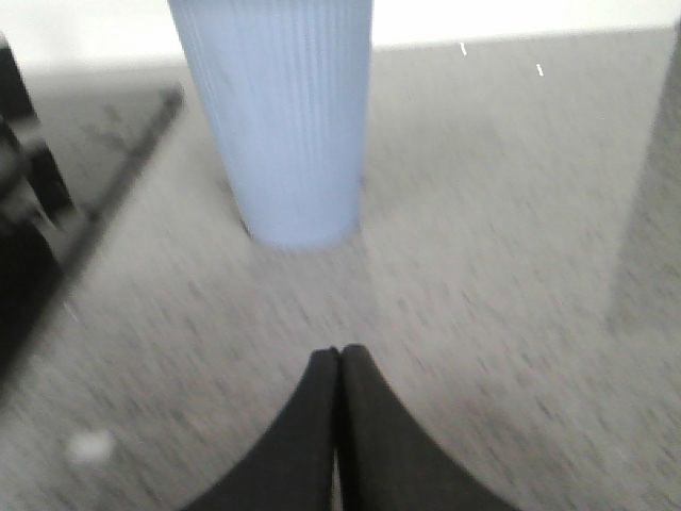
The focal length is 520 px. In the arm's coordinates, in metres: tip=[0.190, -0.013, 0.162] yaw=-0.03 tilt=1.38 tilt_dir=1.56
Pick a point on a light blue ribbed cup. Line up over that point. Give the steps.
Light blue ribbed cup: at (280, 66)
Going straight down, the gripper lands at: (367, 506)
Offset right in the picture ≈ -0.015 m
Offset up in the picture ≈ 0.106 m
Picture right, in the arm's axes = (cos(yaw), sin(yaw)) = (cos(-0.03), sin(-0.03)) = (1.000, -0.030)
Picture up, in the arm's axes = (-sin(yaw), cos(yaw)) = (0.030, 1.000)
Move = offset right · picture right + offset up · picture up = -0.015 · (1.000, -0.030) + 0.106 · (0.030, 1.000) = (-0.012, 0.106) m
New position = tip + move = (0.190, -0.013) + (-0.012, 0.106) = (0.178, 0.093) m
Length of the move = √((-0.012)² + 0.106²) = 0.107 m
Lined up to begin with (within 0.02 m)? 0.107 ≥ 0.02, so no
